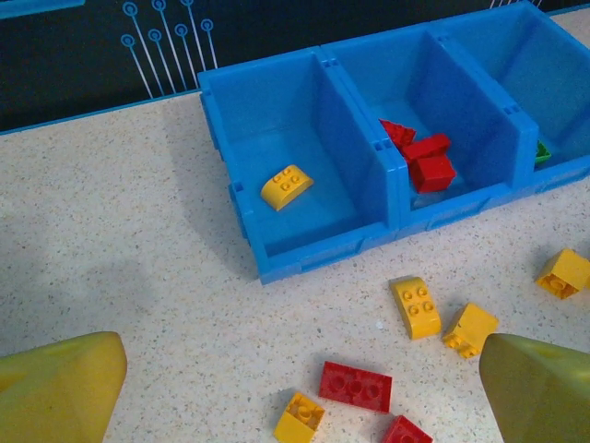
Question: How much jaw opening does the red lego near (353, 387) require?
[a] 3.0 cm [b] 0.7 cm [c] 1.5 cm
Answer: a

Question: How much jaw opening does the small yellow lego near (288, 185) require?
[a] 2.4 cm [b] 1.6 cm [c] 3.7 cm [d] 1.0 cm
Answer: c

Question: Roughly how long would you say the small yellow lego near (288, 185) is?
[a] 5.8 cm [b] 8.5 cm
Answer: a

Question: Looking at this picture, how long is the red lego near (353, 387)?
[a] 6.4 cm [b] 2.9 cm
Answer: a

